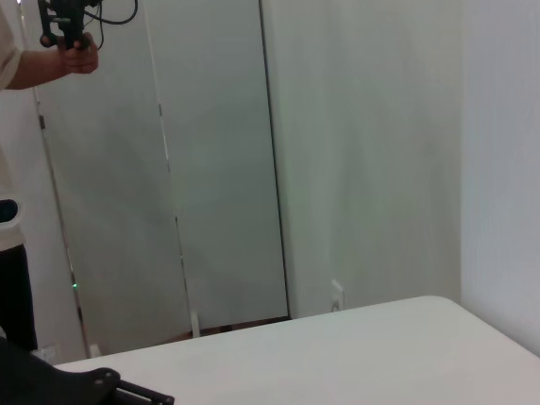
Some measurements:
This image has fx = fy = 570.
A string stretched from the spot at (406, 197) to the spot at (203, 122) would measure 0.68m.
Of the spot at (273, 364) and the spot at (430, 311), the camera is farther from the spot at (430, 311).
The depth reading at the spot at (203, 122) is 1.47m.
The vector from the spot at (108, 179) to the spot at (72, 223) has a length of 0.15m.
